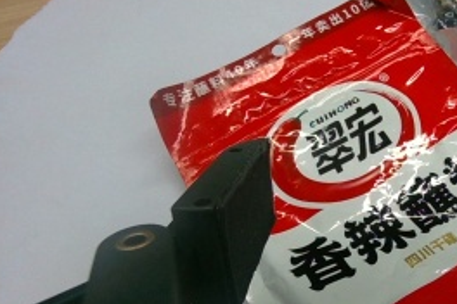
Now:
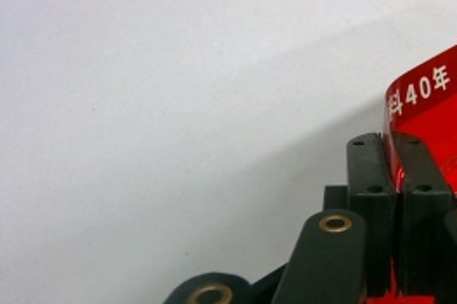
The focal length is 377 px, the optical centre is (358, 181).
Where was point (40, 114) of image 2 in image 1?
[87, 94]
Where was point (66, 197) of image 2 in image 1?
[89, 130]
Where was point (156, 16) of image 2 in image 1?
[160, 43]
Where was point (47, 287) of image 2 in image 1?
[70, 167]
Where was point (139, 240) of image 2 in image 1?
[117, 149]
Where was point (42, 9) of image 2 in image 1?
[102, 46]
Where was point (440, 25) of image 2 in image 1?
hidden
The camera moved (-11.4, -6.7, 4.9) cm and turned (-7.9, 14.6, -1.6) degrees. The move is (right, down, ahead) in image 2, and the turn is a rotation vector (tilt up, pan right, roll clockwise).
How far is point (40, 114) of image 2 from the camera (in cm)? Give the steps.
In image 1: (87, 94)
Lens distortion: small
Without the rotation = (87, 94) rotated by (7.9, -14.6, 1.6) degrees = (-114, -9)
Shift in x = -114 − 40 = -154 px
Pixels from centre = -114 − 358 = -472 px
Depth = (focal length × move right − pixels from centre × move ahead) / shift = (377 × (-11.4) − (-472) × 4.9) / (-154) = (-4297.8 − (-2312.8)) / (-154) = -1985 / (-154) = 12.9 cm
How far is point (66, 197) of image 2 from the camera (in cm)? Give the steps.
In image 1: (89, 130)
Lens distortion: small
Without the rotation = (89, 130) rotated by (7.9, -14.6, 1.6) degrees = (-105, 42)
Shift in x = -105 − 66 = -171 px
Pixels from centre = -105 − 358 = -463 px
Depth = (focal length × move right − pixels from centre × move ahead) / shift = (377 × (-11.4) − (-463) × 4.9) / (-171) = (-4297.8 − (-2268.7)) / (-171) = -2029.1 / (-171) = 11.9 cm
